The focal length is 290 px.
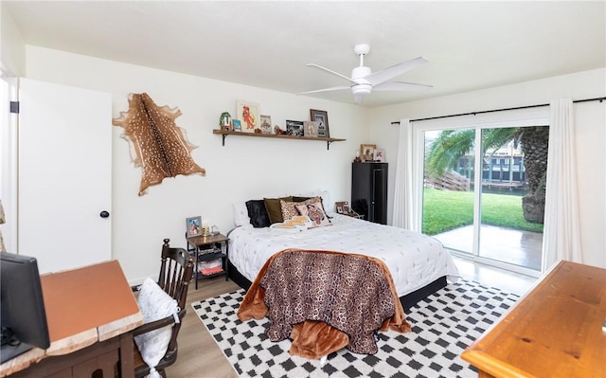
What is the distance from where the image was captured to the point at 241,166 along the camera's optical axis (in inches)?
159

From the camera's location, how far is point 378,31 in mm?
2316

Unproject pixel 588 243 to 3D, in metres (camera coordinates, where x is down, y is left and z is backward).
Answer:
(0.63, -3.31, -3.36)

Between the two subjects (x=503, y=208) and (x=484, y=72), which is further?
(x=503, y=208)

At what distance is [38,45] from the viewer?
269 centimetres

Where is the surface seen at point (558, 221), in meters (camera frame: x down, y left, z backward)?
(0.38, -3.02, -3.42)

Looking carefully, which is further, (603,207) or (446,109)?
(446,109)

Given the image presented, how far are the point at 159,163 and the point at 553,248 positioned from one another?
190 inches

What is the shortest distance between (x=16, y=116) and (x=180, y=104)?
4.87 feet

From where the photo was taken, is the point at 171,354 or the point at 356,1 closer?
the point at 171,354

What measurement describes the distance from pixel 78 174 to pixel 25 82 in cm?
83

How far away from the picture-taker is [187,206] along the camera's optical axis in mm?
3631

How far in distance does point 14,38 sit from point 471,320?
180 inches

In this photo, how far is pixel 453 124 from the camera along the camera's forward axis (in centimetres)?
447

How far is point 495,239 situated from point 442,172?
1.25 meters

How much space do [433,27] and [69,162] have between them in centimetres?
333

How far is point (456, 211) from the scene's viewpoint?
184 inches

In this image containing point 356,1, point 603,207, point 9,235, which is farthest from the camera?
point 603,207

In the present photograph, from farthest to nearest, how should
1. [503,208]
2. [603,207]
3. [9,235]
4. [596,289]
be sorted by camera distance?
[503,208], [603,207], [9,235], [596,289]

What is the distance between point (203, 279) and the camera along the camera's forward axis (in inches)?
142

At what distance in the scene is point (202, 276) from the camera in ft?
11.5

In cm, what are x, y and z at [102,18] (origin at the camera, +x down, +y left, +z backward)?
(-129, 151, -219)

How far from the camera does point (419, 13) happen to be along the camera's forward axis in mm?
2047
